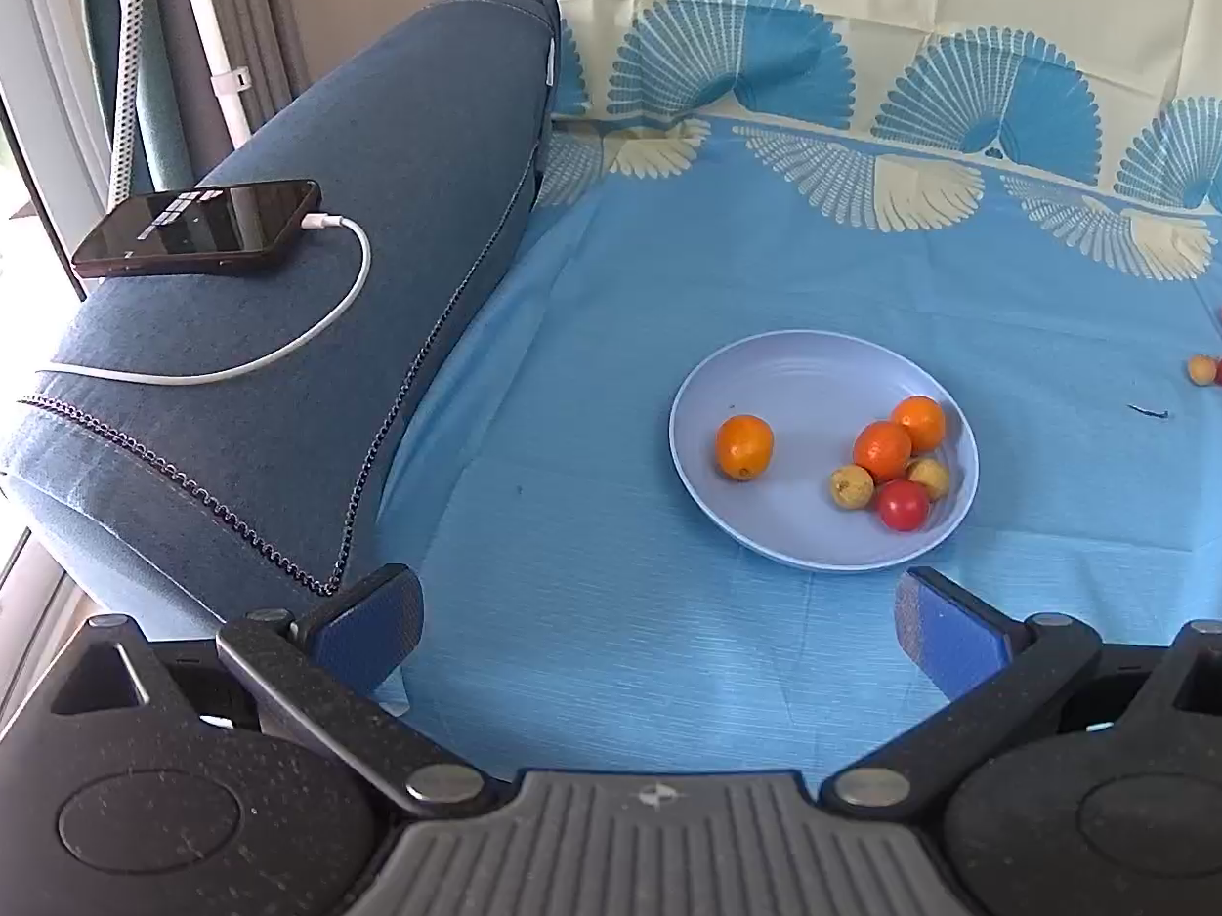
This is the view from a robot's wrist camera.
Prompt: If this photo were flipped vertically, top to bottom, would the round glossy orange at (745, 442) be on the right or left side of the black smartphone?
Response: right

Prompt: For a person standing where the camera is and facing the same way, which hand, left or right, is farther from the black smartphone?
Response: right

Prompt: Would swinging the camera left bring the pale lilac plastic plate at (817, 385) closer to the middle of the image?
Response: no

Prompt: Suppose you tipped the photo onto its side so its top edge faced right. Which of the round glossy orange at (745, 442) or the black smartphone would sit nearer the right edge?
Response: the black smartphone

